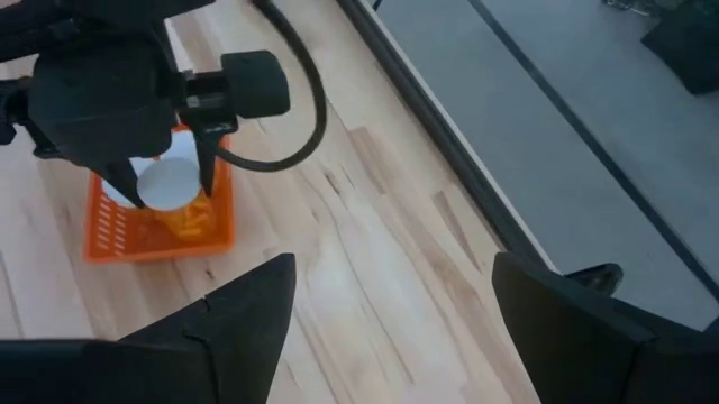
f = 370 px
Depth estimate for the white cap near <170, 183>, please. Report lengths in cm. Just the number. 27.3
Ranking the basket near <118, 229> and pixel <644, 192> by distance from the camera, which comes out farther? pixel <644, 192>
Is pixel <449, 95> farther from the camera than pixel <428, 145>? yes
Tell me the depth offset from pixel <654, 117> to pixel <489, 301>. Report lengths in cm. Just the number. -155.7
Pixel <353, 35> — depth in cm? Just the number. 50.8
